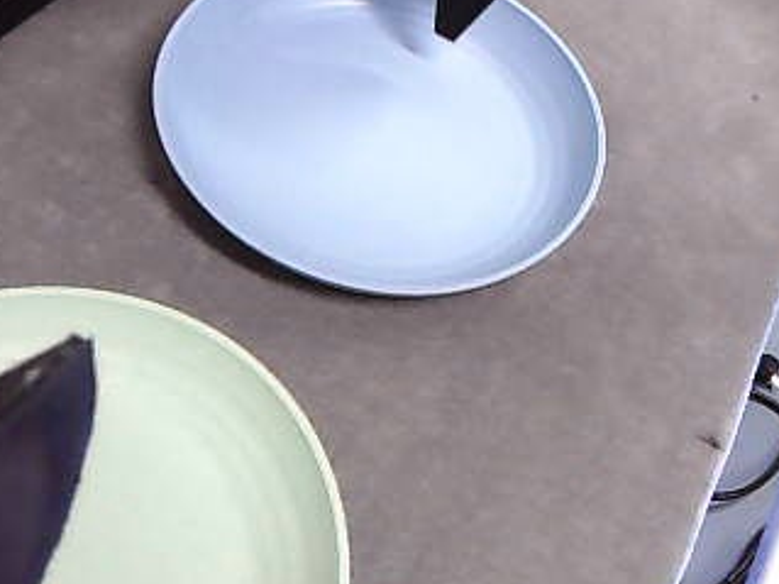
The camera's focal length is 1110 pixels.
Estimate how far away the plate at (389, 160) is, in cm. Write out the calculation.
True span ≈ 19.9 cm
Opposite edges: (172, 31), (582, 215)
Span in pixels = √((582 − 172)² + (215 − 31)²) = 449 px
Distance = focal length × true span ÷ span in pixels = 1110 × 19.9 ÷ 449 = 49.2 cm
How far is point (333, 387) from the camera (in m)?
0.420
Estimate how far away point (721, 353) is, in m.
0.470
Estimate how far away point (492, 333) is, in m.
0.452
